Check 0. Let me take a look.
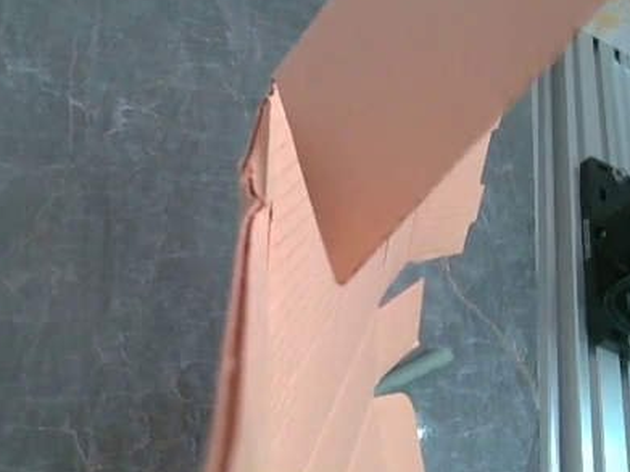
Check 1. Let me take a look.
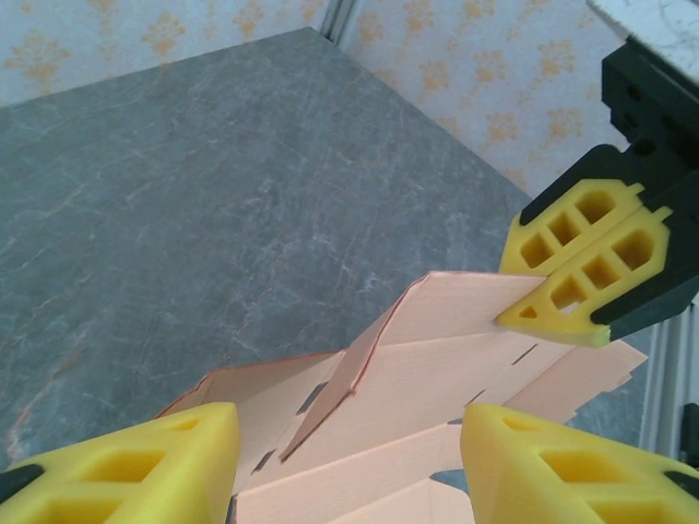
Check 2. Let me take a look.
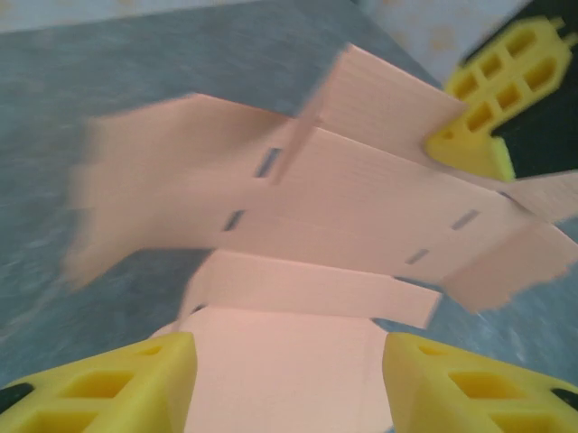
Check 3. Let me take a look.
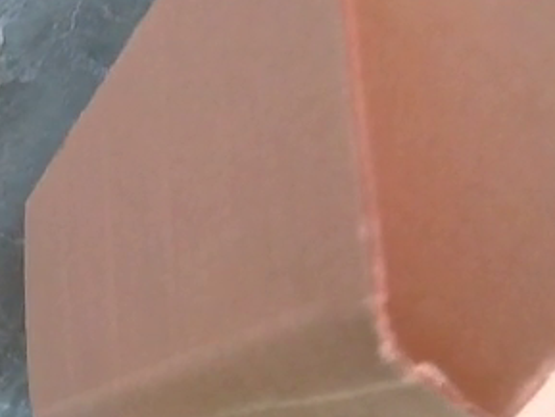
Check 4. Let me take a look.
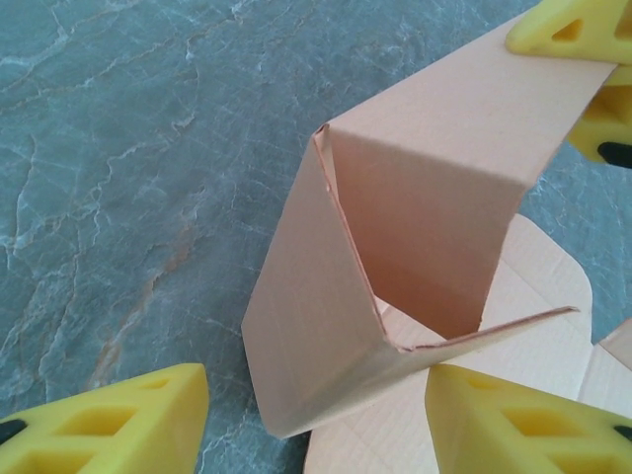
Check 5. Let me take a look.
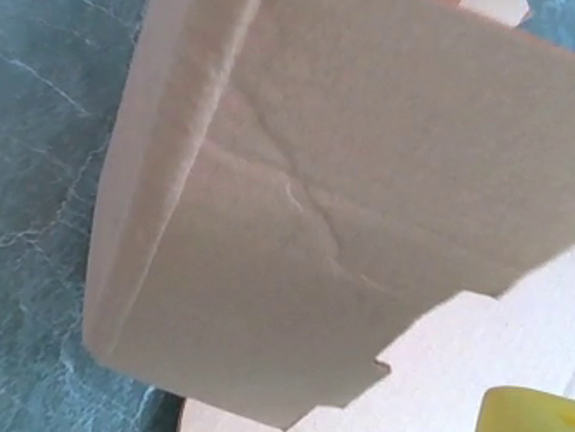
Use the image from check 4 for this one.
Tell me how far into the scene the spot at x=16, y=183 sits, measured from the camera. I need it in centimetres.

14.1

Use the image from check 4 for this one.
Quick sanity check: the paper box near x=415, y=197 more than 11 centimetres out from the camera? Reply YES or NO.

NO

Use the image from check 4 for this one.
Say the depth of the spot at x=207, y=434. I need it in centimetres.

13.4

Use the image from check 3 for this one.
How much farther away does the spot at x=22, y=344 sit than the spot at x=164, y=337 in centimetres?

6.4

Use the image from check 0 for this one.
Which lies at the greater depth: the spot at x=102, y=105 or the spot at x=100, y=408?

spot at x=102, y=105

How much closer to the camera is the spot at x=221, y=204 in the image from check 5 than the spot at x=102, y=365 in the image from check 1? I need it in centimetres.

23.0

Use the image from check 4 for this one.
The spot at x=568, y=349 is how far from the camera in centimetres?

21.8

